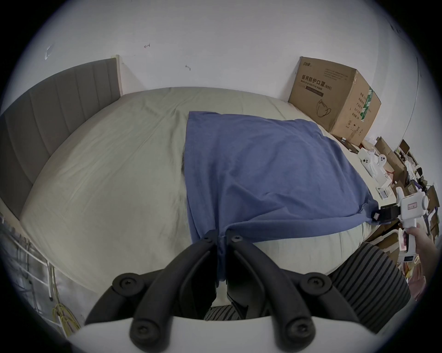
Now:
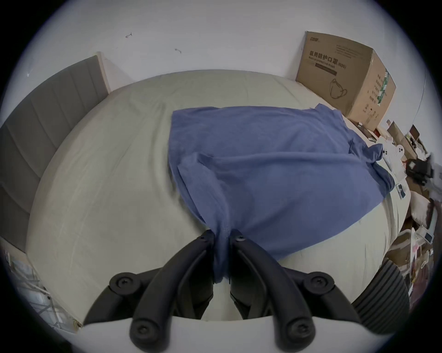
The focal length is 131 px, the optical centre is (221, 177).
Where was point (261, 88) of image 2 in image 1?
[254, 106]
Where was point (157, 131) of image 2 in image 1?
[174, 128]
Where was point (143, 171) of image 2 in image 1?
[164, 149]
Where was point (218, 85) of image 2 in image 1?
[220, 101]
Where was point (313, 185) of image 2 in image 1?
[284, 167]
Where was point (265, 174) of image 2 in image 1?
[249, 157]
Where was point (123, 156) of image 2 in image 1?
[146, 140]
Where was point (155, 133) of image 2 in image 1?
[172, 129]
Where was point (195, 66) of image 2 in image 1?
[200, 82]
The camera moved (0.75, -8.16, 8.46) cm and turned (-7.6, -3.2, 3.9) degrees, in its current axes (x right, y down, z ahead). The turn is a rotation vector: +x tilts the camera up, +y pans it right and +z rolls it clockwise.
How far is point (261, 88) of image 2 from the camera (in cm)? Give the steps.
In image 1: (254, 106)
Lens distortion: too large to triangulate
Depth by eye ≈ 45.1 cm
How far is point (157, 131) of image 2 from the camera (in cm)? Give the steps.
In image 1: (174, 128)
Lens distortion: too large to triangulate
Depth by eye ≈ 24.8 cm
